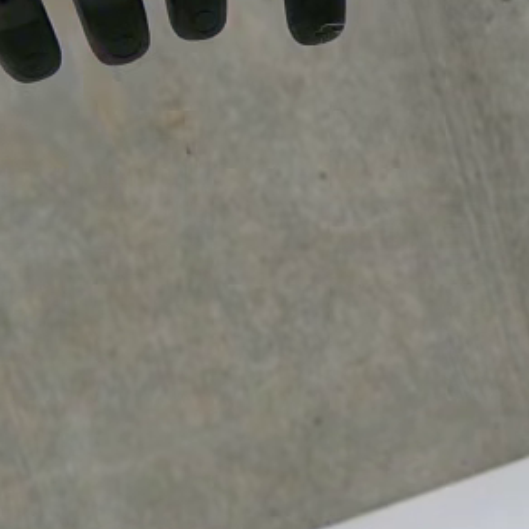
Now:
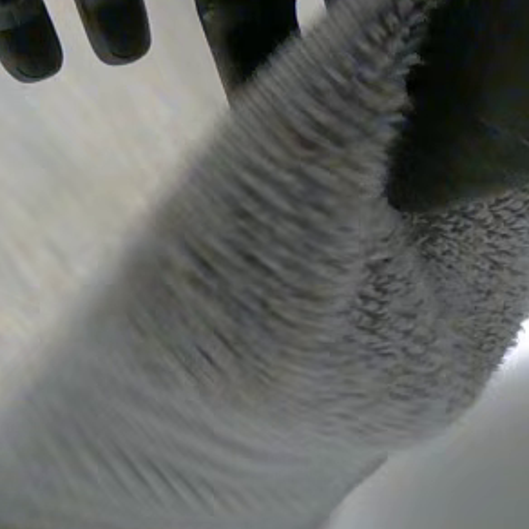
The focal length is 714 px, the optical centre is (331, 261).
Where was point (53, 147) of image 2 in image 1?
[293, 209]
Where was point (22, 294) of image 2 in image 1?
[249, 338]
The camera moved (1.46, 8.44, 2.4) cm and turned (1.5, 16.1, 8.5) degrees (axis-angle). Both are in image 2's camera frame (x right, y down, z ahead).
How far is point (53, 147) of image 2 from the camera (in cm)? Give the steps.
Same point in image 1: (293, 209)
Lens distortion: small
Without the rotation = (293, 209) rotated by (-1.5, -16.1, -8.5) degrees = (78, 247)
Shift in y = 247 - 147 = 100 px
Pixels from centre = 247 - 261 = -14 px
Depth = (focal length · move down - pixels from centre · move ahead) / shift = (714 · 8.44 - (-14) · 2.4) / 100 = (6026.16 - (-33.6)) / 100 = 6059.76 / 100 = 60.6 cm
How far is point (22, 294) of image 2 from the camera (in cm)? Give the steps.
Same point in image 1: (249, 338)
Lens distortion: small
Without the rotation = (249, 338) rotated by (-1.5, -16.1, -8.5) degrees = (48, 391)
Shift in y = 391 - 294 = 97 px
Pixels from centre = 391 - 261 = 130 px
Depth = (focal length · move down - pixels from centre · move ahead) / shift = (714 · 8.44 - 130 · 2.4) / 97 = (6026.16 - 312) / 97 = 5714.16 / 97 = 58.9 cm
